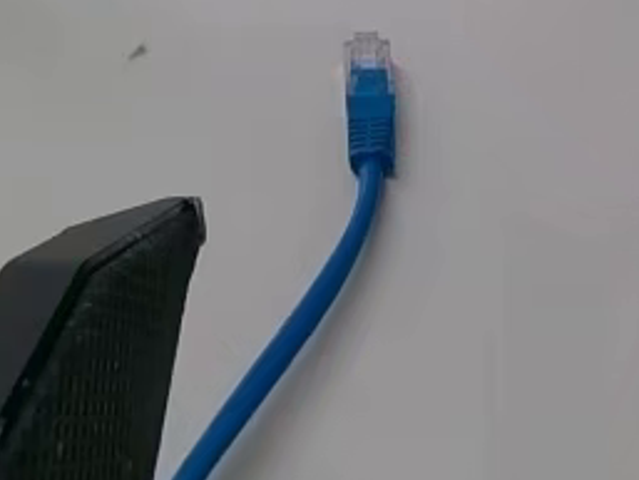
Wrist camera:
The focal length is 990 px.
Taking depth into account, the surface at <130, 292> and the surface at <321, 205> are 0.122 meters apart.
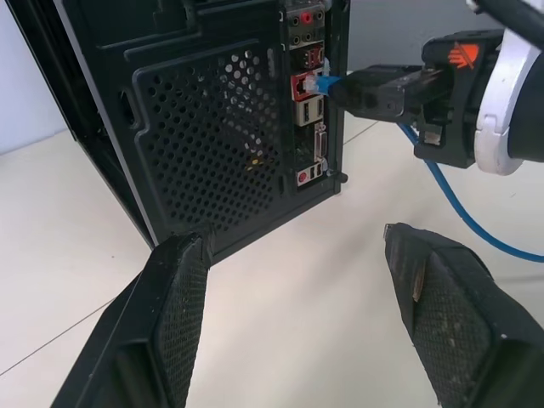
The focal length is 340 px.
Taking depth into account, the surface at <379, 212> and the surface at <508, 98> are 0.196 meters apart.
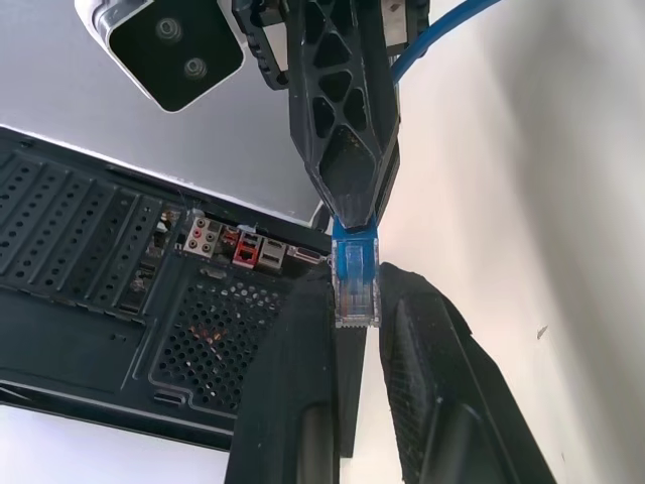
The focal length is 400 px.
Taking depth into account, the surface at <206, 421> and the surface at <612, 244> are 0.264 meters apart.
